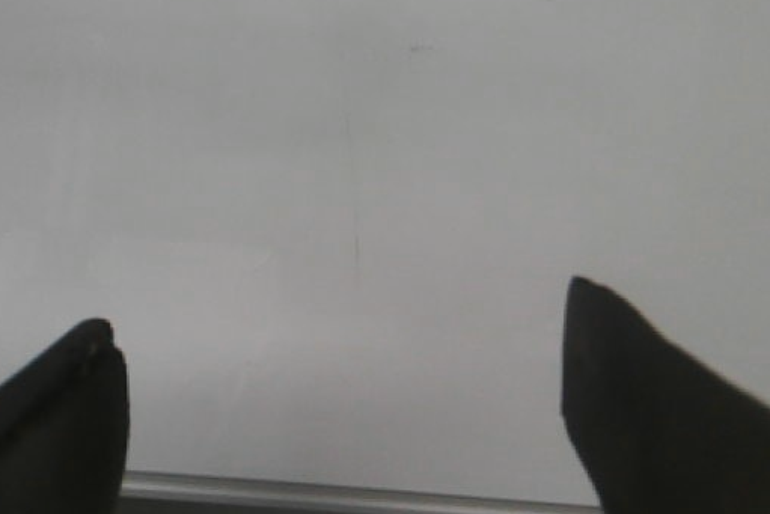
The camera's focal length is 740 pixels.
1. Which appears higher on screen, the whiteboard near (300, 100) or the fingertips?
In the photo, the whiteboard near (300, 100) appears higher than the fingertips.
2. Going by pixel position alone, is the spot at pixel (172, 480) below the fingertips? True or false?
True.
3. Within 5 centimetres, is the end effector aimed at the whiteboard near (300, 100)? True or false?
True
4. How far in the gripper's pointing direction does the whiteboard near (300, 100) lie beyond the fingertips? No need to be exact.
8 inches ahead.
